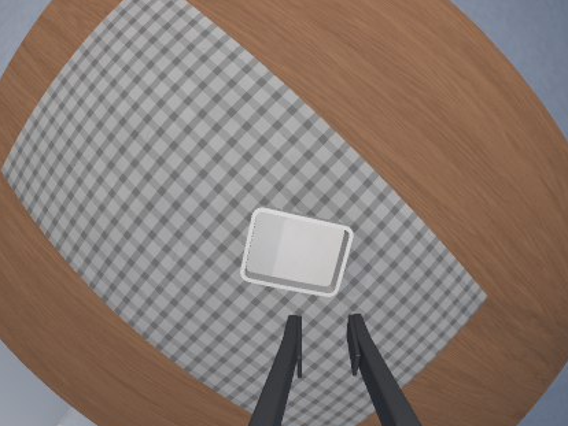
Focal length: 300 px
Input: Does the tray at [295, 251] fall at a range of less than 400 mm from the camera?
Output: yes
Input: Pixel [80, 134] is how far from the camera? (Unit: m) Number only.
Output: 0.260
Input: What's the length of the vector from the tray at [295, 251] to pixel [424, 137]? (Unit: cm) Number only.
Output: 17.3
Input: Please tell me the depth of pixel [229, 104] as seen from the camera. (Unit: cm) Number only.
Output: 26.4
